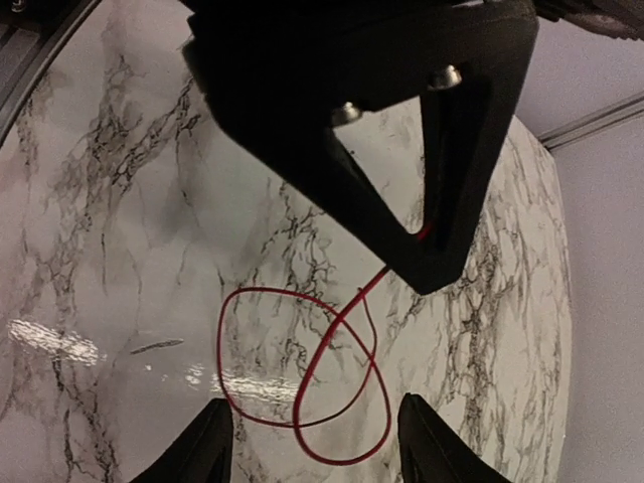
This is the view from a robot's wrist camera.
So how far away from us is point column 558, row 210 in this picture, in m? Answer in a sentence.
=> It's 0.504 meters away.
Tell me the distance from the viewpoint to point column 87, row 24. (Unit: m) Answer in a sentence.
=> I'd say 0.171 meters.
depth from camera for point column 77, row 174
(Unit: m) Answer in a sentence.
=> I'd estimate 0.157 meters.
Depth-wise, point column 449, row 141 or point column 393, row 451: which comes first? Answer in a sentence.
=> Point column 449, row 141 is nearer the lens.
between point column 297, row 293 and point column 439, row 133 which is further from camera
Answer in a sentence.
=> Point column 297, row 293, it's more distant.
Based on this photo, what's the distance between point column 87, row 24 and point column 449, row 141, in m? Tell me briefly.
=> 0.243 meters
